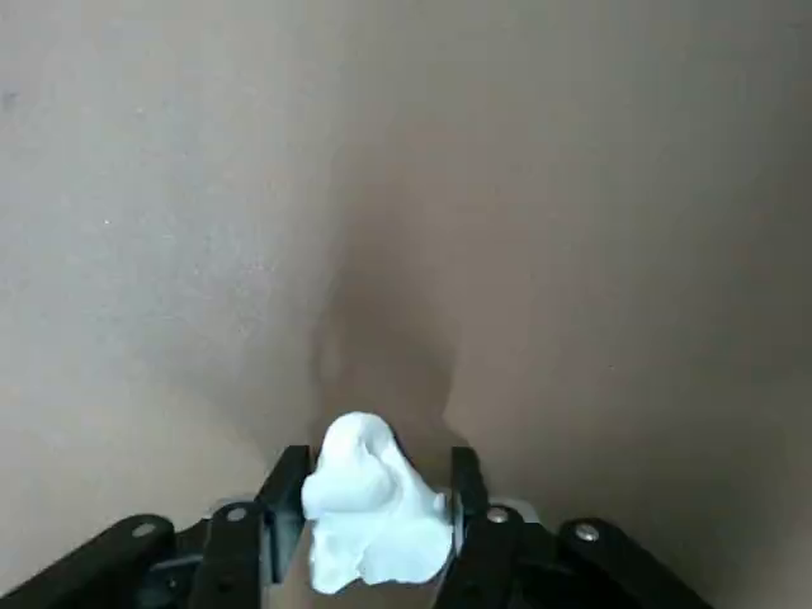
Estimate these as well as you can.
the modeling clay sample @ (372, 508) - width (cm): 4
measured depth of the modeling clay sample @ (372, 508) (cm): 13
